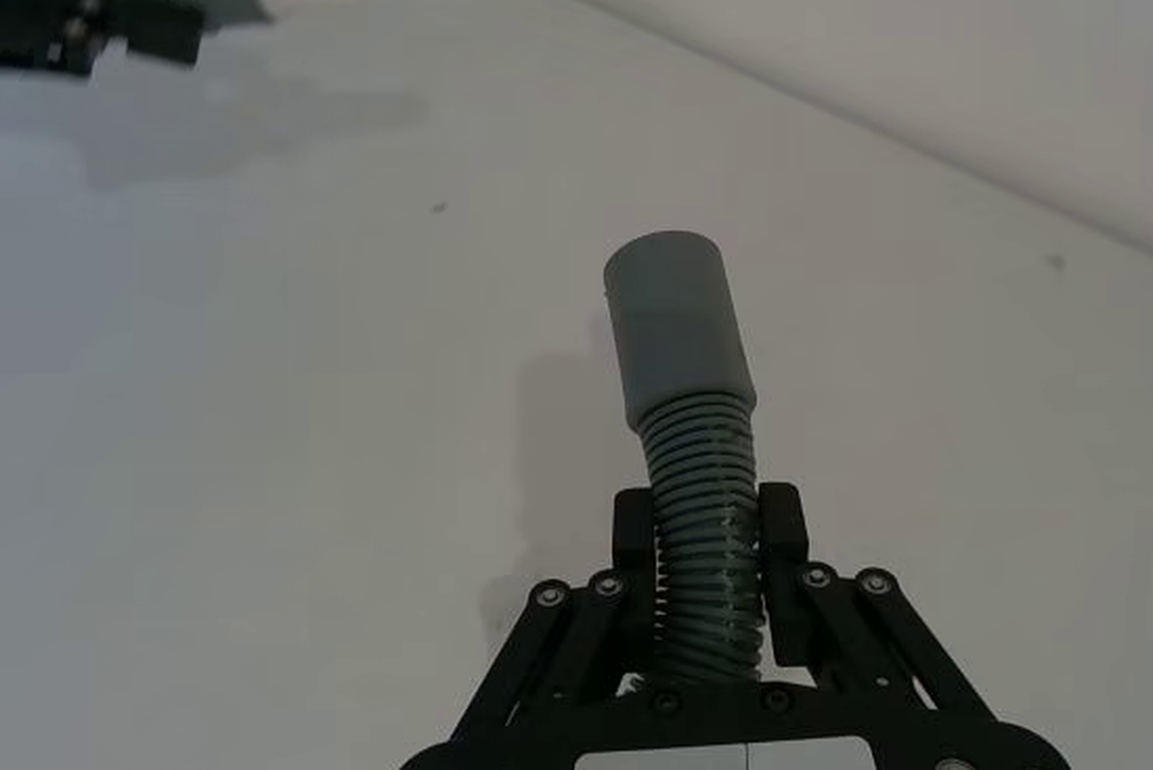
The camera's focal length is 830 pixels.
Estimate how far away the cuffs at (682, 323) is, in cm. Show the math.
True size ≈ 2.5 cm
Endpoints: (615, 338), (734, 312)
Size in pixels = √((734 - 615)² + (338 - 312)²) = 122 px
Depth = focal length · true size / size in pixels = 830 · 2.5 / 122 = 17.0 cm
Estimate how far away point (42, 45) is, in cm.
22.3
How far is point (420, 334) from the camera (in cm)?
29.4
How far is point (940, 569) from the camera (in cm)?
27.5
